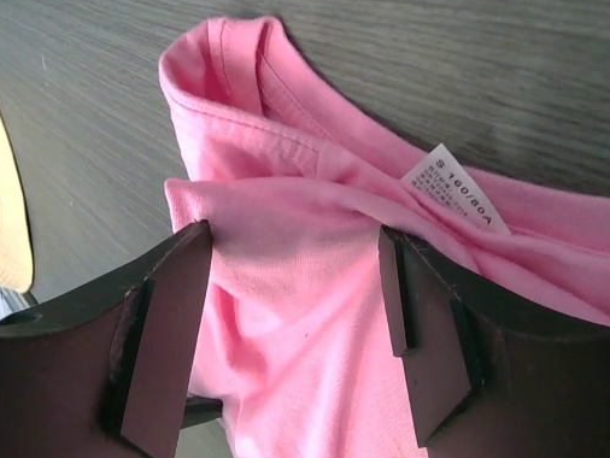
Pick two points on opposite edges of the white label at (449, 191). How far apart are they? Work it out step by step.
Actual size ≈ 2.7 cm
Endpoints: (422, 161), (483, 228)
Size in the image = √((483 − 422)² + (228 − 161)²) = 91 px
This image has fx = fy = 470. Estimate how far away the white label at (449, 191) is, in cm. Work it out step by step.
Distance from the camera = focal length × actual size ÷ size in the image = 470 × 2.7 ÷ 91 = 13.9 cm
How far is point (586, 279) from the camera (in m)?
0.12
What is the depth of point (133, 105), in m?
0.28
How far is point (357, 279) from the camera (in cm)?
16.0
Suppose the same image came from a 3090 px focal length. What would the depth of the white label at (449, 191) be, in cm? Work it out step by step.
Distance from the camera = focal length × actual size ÷ size in the image = 3090 × 2.7 ÷ 91 = 91.7 cm
